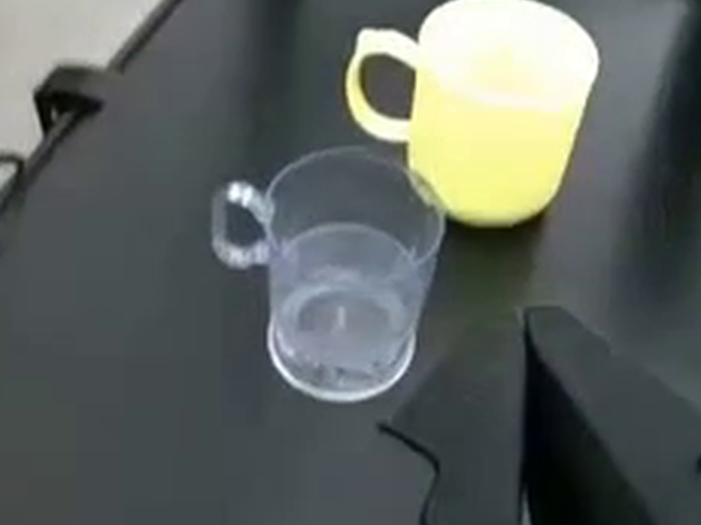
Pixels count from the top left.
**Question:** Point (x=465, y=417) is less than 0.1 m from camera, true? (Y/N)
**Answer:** Y.

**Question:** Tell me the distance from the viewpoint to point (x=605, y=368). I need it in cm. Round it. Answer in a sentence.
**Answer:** The estimated depth of point (x=605, y=368) from the camera is 8 cm.

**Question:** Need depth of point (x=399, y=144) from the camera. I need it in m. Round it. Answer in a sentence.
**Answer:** Point (x=399, y=144) appears at a camera distance of 0.53 m.

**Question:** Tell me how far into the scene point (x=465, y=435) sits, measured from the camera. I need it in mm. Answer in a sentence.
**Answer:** Looking through the camera, point (x=465, y=435) is about 73 mm away.

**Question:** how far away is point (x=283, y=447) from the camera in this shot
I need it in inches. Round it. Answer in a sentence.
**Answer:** Point (x=283, y=447) appears at a camera distance of 16 in.

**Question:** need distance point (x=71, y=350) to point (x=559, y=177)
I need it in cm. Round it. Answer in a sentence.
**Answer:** Point (x=71, y=350) and point (x=559, y=177) are 25 cm apart.

